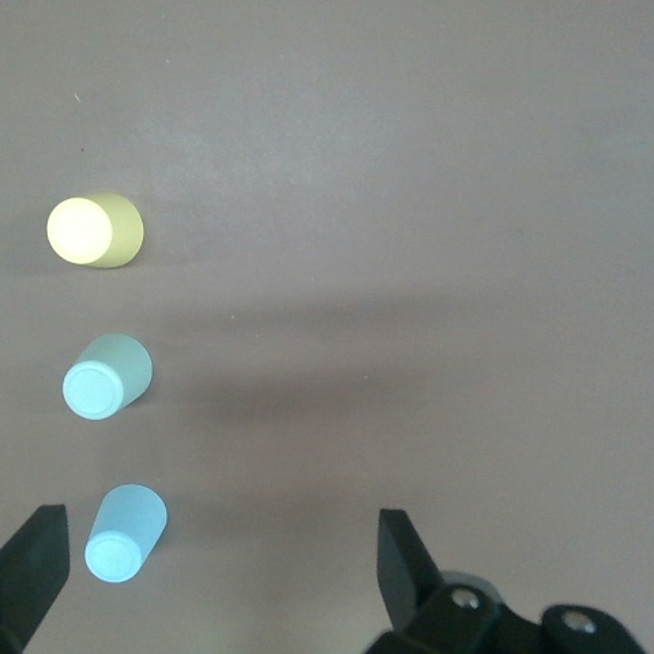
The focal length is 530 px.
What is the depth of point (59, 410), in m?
0.570
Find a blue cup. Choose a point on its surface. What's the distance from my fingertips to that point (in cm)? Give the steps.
Where the fingertips would meet: at (228, 521), depth ≈ 16.4 cm
Blue cup: at (131, 517), depth ≈ 53.3 cm
Ahead = object depth - fingertip depth = 53.3 - 16.4 = 36.9 cm
Right of the fingertips ≈ -12.3 cm
Down from the fingertips ≈ 13.1 cm
Distance = sqrt(ahead^2 + right^2 + down^2) = sqrt(36.9^2 + (-12.3)^2 + 13.1^2) = 41.0 cm
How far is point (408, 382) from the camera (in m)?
0.560
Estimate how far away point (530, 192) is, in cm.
52.2
